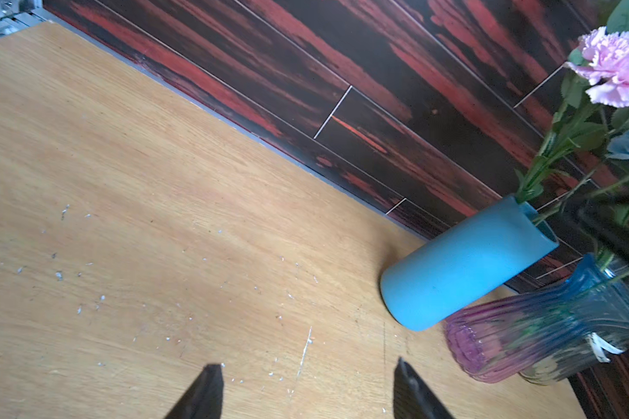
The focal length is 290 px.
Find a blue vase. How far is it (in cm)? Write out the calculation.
Position in the image: (464, 264)
Endpoints: (388, 310), (532, 222)
Span in pixels = √((532 − 388)² + (310 − 222)²) = 169 px
True span ≈ 20.0 cm
Depth = focal length × true span ÷ span in pixels = 290 × 20.0 ÷ 169 = 34.3 cm
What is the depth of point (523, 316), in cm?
38.1
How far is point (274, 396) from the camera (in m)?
0.277
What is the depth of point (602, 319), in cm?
33.5
